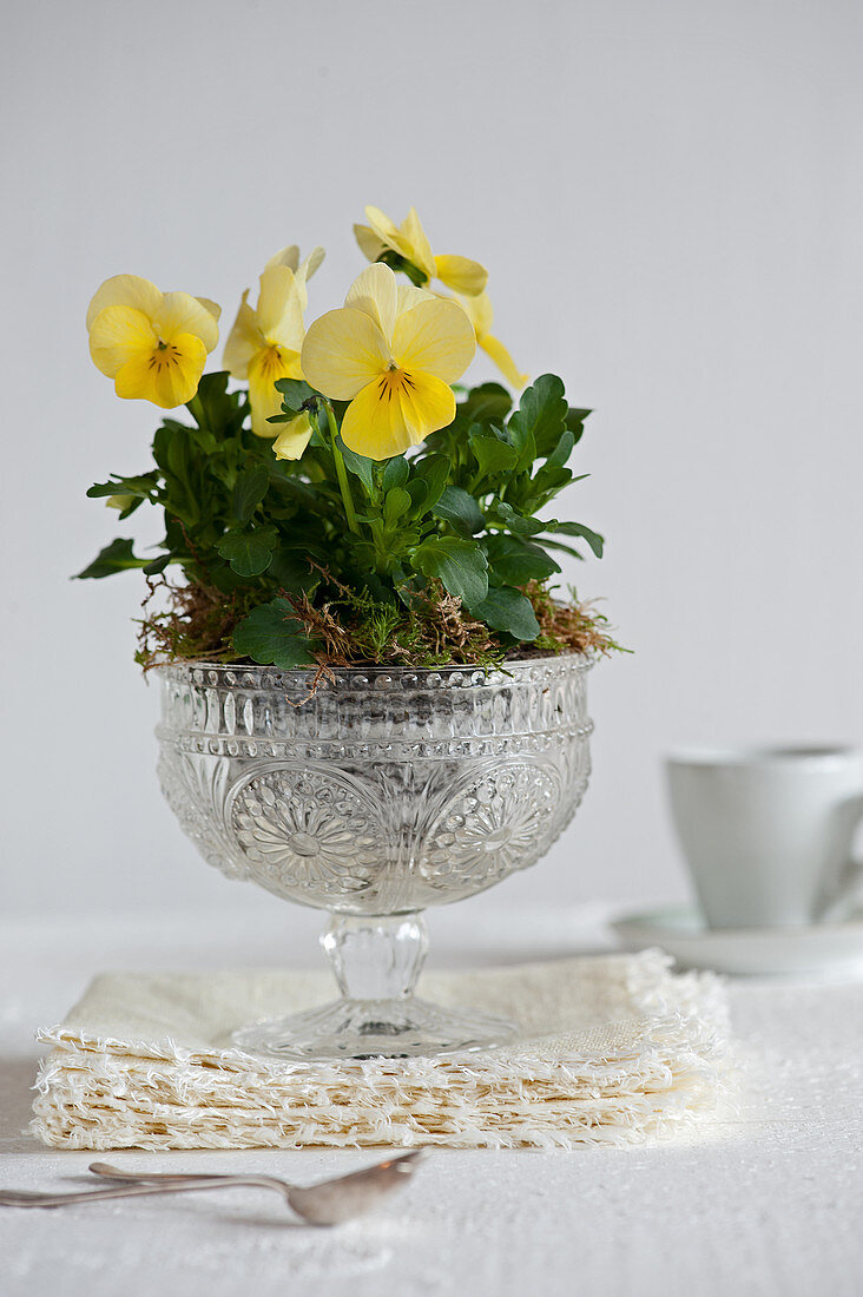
Tell me the actual length of the stacked napkin located at (493, 1097). Answer in meters. Tell me briefly. Roughly 0.177 m.
Length of the glass pedestal base located at (374, 1001)? Answer in meters. Tell me briefly. 0.078 m.
What is the longest measurement of the moss located at (362, 625)? Answer in meters. Tell me briefly. Best guess, 0.126 m.
